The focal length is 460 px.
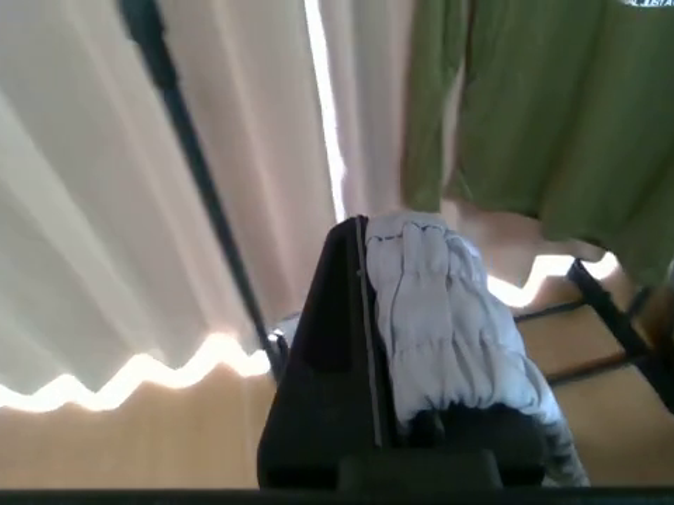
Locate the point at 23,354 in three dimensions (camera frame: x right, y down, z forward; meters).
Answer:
(-0.687, 0.223, 1.011)

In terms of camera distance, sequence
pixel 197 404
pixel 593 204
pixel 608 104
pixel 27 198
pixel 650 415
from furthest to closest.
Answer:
pixel 197 404, pixel 650 415, pixel 27 198, pixel 593 204, pixel 608 104

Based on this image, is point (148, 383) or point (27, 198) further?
point (148, 383)

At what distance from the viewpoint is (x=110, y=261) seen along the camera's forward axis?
2.739ft

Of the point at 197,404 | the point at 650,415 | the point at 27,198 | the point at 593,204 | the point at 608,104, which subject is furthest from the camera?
the point at 197,404

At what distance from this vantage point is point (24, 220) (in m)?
0.800

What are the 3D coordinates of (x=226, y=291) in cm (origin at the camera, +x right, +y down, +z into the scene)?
(-23.0, 7.9, 96.5)

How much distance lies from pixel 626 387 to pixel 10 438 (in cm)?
138.1

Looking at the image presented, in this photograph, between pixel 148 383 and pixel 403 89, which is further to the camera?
pixel 148 383

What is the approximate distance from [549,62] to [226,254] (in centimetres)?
47.8

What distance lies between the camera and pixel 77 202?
72.7 cm

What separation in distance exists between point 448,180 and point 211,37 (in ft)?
1.477

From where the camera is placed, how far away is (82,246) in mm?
832

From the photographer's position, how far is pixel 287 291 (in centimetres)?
106.3

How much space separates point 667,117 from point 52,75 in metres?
0.753

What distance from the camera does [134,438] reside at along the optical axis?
104.2 cm

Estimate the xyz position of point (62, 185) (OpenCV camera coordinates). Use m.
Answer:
(-0.413, -0.101, 0.695)

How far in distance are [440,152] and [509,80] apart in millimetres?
185

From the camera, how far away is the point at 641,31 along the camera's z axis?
0.482 metres

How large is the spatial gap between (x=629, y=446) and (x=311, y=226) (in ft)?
2.429

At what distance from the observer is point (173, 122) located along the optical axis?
1.544 ft

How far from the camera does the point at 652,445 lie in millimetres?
875
